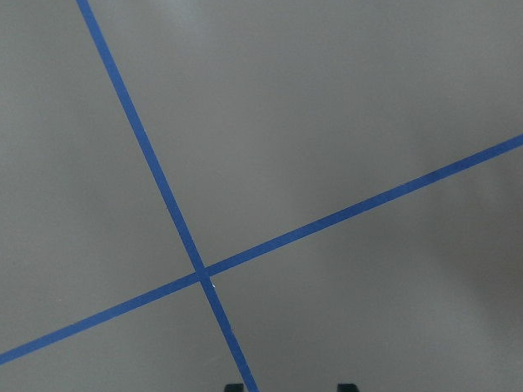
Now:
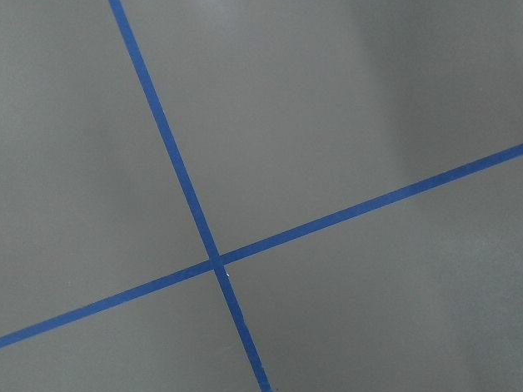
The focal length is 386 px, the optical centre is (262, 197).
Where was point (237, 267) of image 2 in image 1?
[223, 278]
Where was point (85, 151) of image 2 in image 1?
[70, 171]
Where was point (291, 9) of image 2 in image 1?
[263, 26]
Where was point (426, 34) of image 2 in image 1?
[396, 44]
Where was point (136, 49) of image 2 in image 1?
[116, 71]
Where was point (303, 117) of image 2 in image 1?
[280, 130]
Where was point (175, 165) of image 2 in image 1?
[158, 181]
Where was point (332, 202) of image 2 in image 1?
[312, 211]
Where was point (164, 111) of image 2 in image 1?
[145, 129]
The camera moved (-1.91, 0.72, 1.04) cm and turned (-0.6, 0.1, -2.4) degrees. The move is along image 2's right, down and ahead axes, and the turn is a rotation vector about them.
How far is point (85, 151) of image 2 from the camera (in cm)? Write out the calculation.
In image 1: (70, 171)
Lens distortion: small
With the camera's turn undone = (70, 171) rotated by (0.6, -0.1, 2.4) degrees = (70, 159)
Shift in x = 70 - 85 = -15 px
Pixels from centre = 70 - 262 = -192 px
Depth = (focal length * move right - pixels from centre * move ahead) / shift = (386 * (-1.91) - (-192) * 1.04) / (-15) = (-737.26 - (-199.68)) / (-15) = -537.58 / (-15) = 35.8 cm
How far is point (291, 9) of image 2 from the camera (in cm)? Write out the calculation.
In image 1: (263, 26)
Lens distortion: small
With the camera's turn undone = (263, 26) rotated by (0.6, -0.1, 2.4) degrees = (270, 21)
Shift in x = 270 - 291 = -21 px
Pixels from centre = 270 - 262 = 8 px
Depth = (focal length * move right - pixels from centre * move ahead) / shift = (386 * (-1.91) - 8 * 1.04) / (-21) = (-737.26 - 8.32) / (-21) = -745.58 / (-21) = 35.5 cm
